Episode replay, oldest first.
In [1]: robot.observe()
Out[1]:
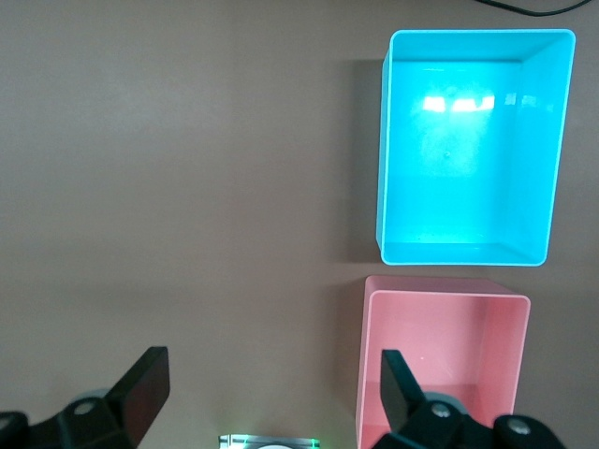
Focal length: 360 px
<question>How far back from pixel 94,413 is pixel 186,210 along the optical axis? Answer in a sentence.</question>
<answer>Seen from the camera, pixel 186,210 lies further off than pixel 94,413 by about 519 mm.</answer>
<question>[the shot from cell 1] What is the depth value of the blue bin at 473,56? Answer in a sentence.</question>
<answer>The scene depth at the blue bin at 473,56 is 554 mm.</answer>
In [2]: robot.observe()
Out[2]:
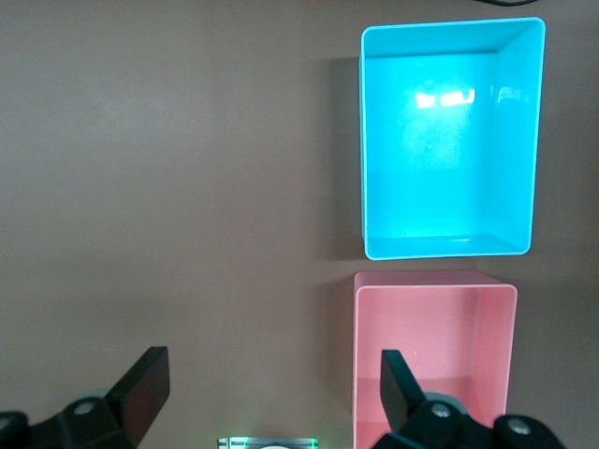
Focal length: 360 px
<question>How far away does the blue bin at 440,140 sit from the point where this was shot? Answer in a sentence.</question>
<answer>The depth of the blue bin at 440,140 is 597 mm.</answer>
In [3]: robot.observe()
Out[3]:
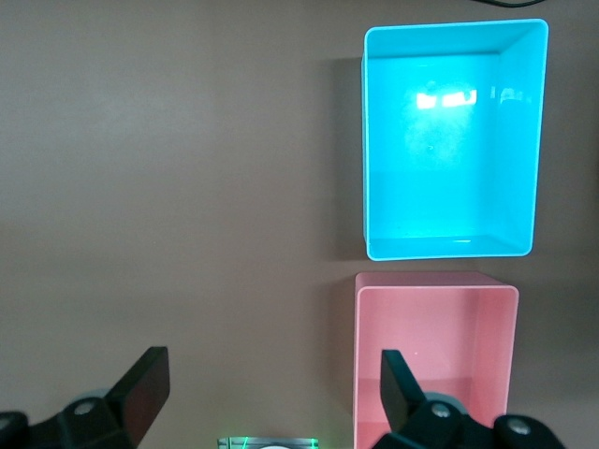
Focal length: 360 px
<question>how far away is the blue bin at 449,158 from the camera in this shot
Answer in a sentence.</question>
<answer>The blue bin at 449,158 sits 602 mm from the camera.</answer>
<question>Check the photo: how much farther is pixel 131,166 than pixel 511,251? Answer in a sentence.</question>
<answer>Seen from the camera, pixel 131,166 lies further off than pixel 511,251 by about 86 mm.</answer>
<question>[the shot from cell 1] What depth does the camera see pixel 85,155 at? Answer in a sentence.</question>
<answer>Measured from the camera, pixel 85,155 is 610 mm away.</answer>
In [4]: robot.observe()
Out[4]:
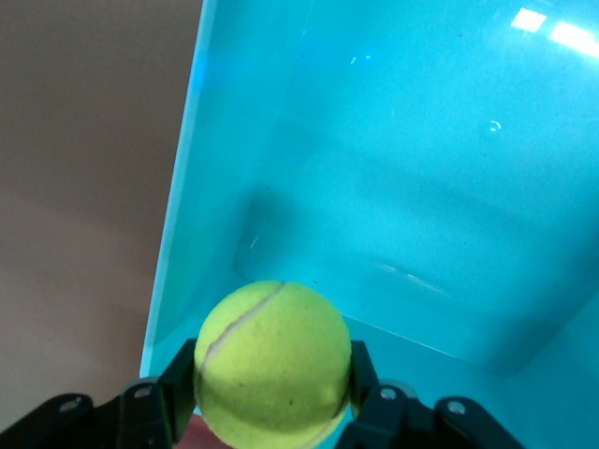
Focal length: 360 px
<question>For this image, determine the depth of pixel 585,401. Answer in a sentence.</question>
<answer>The z-distance from the camera to pixel 585,401 is 202 mm.</answer>
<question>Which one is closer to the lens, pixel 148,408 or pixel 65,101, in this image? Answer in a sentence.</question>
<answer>Of the two, pixel 148,408 and pixel 65,101, the one nearest the camera is pixel 148,408.</answer>
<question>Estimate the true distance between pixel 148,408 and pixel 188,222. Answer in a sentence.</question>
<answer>Going straight from pixel 148,408 to pixel 188,222 covers 66 mm.</answer>
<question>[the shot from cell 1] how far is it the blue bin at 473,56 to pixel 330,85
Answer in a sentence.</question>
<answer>The 3D distance between the blue bin at 473,56 and pixel 330,85 comes to 222 mm.</answer>
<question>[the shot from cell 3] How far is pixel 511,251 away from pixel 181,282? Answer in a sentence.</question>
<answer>As the crow flies, pixel 511,251 to pixel 181,282 is 543 mm.</answer>
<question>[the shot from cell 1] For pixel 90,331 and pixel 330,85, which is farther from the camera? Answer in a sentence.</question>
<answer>Of pixel 90,331 and pixel 330,85, the more distant from the viewpoint is pixel 90,331.</answer>
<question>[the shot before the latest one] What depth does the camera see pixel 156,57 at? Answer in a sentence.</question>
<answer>Pixel 156,57 has a depth from the camera of 581 mm.</answer>
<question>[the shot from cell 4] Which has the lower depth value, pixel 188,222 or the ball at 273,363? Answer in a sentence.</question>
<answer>Comparing pixel 188,222 with the ball at 273,363, the nearer to the camera is the ball at 273,363.</answer>
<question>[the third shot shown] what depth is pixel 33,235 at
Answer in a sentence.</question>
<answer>Along the camera's viewing axis, pixel 33,235 is 641 mm out.</answer>
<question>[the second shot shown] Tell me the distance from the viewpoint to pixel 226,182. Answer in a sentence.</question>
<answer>Pixel 226,182 has a depth from the camera of 616 mm.</answer>
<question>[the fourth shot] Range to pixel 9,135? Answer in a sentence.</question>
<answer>The distance between the lens and pixel 9,135 is 238 mm.</answer>
